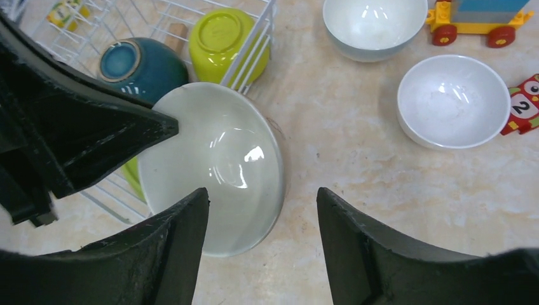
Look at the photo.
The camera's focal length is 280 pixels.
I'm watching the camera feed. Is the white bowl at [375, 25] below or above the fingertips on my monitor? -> above
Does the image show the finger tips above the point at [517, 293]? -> yes
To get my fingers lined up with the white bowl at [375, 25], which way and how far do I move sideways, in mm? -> right: 151mm
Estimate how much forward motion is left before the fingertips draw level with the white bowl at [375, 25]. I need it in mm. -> 299mm
